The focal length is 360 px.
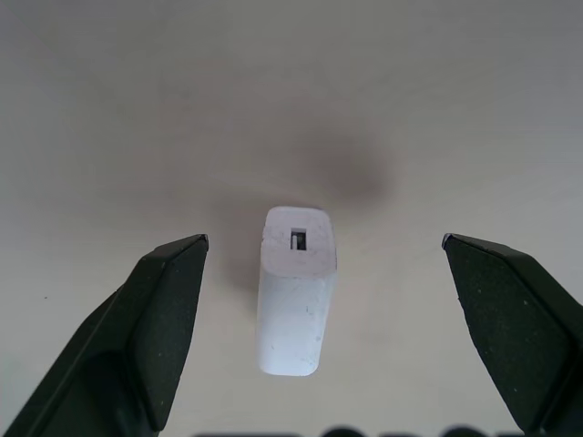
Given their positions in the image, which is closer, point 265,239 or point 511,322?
point 511,322

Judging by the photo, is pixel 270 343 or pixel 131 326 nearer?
pixel 131 326

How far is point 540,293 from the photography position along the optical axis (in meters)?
0.066

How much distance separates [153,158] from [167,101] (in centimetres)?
1.8

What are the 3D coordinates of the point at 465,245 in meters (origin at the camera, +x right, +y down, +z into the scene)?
(0.044, 0.006, 0.092)

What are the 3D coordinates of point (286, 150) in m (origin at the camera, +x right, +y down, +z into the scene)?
(-0.002, -0.021, 0.107)

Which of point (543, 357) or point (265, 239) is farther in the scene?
point (265, 239)

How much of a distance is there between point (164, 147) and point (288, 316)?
6.0 cm

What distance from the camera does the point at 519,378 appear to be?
0.229ft

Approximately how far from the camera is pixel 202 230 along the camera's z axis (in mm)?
118

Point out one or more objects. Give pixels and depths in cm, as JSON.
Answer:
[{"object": "white charger", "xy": [293, 299], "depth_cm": 9.4}]

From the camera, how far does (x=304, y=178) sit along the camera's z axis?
0.363 ft

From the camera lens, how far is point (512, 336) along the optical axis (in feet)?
0.236

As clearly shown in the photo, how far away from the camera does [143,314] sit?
6.2 centimetres

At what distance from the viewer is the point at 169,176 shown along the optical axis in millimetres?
109

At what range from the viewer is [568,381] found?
6.1cm

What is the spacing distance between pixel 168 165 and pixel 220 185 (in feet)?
0.053

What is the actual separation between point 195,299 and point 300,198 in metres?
0.043
